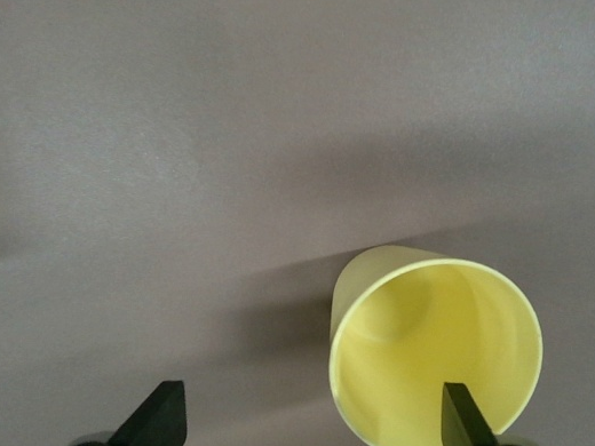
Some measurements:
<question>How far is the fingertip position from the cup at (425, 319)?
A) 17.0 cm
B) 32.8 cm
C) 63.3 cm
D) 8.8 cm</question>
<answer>D</answer>
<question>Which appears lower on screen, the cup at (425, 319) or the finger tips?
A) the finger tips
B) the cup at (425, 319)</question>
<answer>A</answer>
